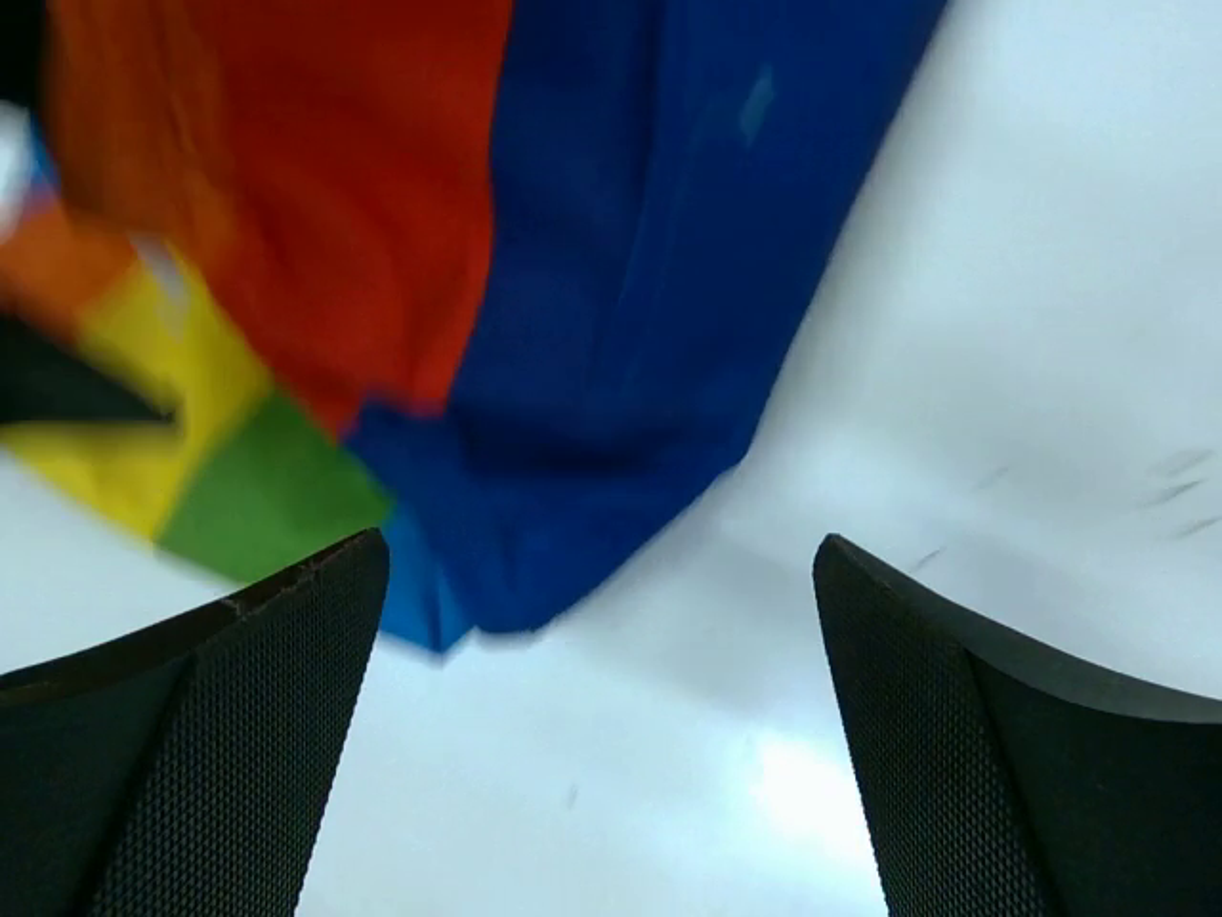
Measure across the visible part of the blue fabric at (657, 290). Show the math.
Actual span ≈ 9.0 cm
Endpoints: (496, 218), (786, 347)
Span in pixels = sqrt((786 - 496)^2 + (347 - 218)^2) = 317 px
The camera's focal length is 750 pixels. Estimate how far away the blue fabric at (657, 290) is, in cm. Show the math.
Distance = focal length * actual span / span in pixels = 750 * 9.0 / 317 = 21.3 cm
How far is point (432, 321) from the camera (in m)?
0.208
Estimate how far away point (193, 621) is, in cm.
9.7
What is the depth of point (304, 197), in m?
0.199
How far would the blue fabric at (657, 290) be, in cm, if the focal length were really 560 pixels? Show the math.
Distance = focal length * actual span / span in pixels = 560 * 9.0 / 317 = 15.9 cm
